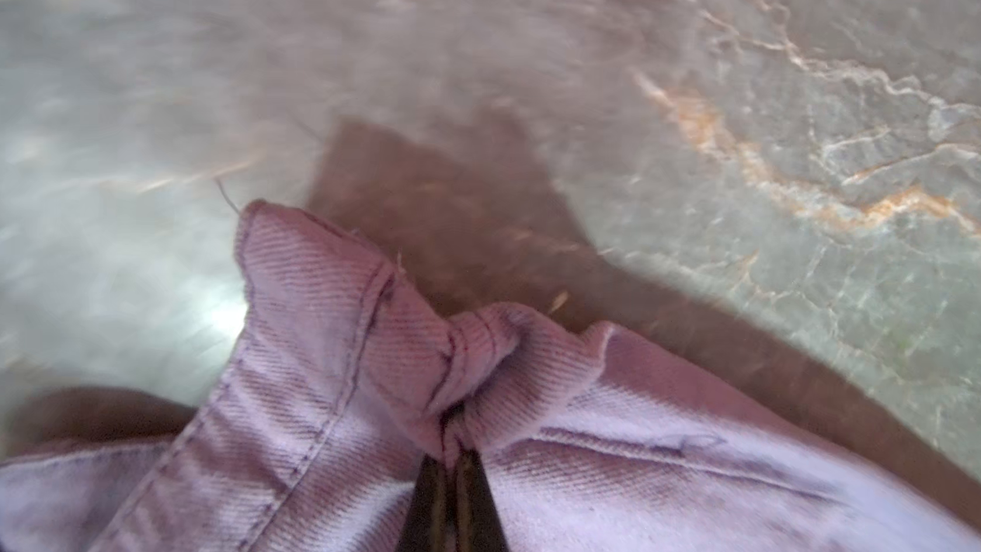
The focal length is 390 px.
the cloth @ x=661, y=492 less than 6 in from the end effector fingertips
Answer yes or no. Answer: yes
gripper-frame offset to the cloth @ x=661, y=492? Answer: right: 2.4 in, down: 0.9 in and forward: 0.4 in
